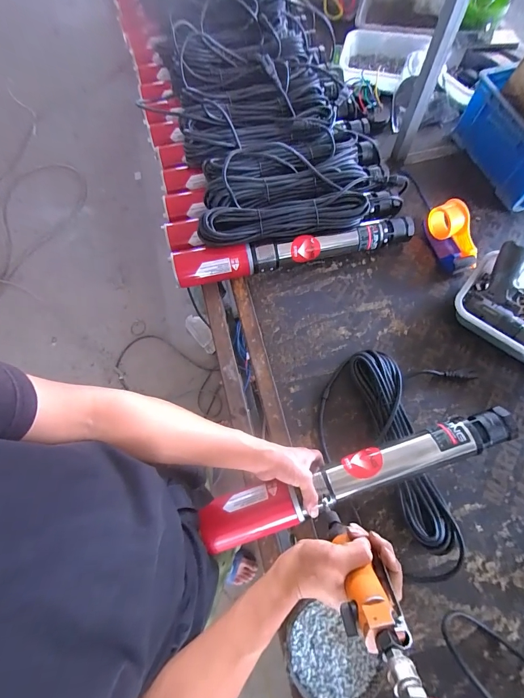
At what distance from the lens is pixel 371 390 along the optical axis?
0.627m

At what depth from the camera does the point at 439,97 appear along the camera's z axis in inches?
35.28

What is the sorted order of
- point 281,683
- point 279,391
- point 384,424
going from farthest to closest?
point 281,683 → point 279,391 → point 384,424

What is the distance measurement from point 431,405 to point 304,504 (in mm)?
327

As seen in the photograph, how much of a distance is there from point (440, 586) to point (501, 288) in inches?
21.59

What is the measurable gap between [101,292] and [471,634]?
1.786 m

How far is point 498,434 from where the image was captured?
52.8 centimetres

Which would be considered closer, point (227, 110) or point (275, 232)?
point (275, 232)

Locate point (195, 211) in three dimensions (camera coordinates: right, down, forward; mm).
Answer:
(-147, -304, 729)

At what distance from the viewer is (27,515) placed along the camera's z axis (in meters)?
0.248

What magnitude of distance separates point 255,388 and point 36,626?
3.689 feet

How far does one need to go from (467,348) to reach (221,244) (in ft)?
1.768

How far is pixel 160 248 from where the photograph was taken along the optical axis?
5.342 feet

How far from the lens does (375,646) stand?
11.57 inches

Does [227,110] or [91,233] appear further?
[91,233]

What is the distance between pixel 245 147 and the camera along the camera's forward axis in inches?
29.02

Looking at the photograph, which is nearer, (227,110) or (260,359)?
(260,359)

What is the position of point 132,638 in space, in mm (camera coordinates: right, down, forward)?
(-110, 246, 282)

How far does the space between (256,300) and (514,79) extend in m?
0.752

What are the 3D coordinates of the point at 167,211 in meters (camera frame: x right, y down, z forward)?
(-0.208, -0.303, 0.725)

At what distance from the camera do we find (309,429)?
633 mm

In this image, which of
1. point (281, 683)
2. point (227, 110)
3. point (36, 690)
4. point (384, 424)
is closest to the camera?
point (36, 690)

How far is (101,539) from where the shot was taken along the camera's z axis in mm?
298
